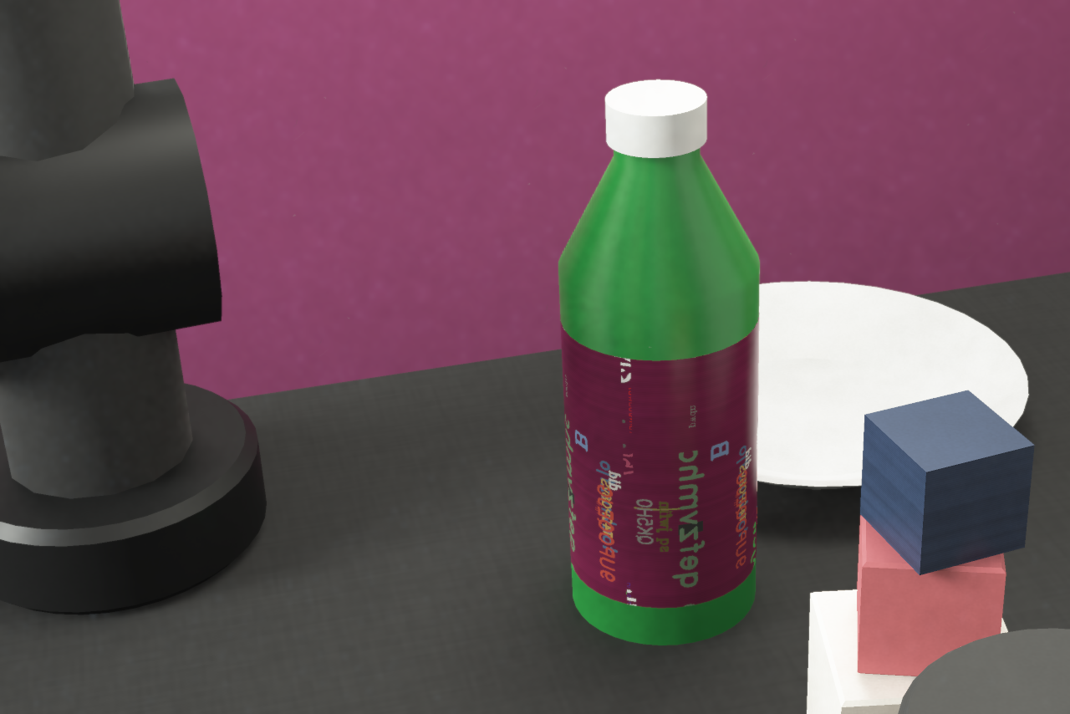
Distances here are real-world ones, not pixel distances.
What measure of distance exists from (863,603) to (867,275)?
640mm

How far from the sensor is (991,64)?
101.5 cm

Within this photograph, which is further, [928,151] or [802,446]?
[928,151]

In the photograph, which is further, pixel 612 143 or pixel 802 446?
pixel 802 446

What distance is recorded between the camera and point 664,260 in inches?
21.57

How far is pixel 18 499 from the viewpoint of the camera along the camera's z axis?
2.094 feet

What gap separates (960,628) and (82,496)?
32.5 cm

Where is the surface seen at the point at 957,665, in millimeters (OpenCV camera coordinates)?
(82, 60, 360)

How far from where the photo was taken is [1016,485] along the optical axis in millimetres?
425

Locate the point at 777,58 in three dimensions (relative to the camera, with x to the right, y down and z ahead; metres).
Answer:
(0.128, -0.158, 0.984)

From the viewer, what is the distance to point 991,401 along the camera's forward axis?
27.70 inches

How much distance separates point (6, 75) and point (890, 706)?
33.1 cm

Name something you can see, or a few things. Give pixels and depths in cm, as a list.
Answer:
- bottle [660,382]: 56.0 cm

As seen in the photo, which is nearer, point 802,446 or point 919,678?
point 919,678

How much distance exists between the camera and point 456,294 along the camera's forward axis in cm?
100.5

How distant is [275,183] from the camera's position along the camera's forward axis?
37.46 inches

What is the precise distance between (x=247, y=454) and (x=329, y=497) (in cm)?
4.6

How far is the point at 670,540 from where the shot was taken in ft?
1.927
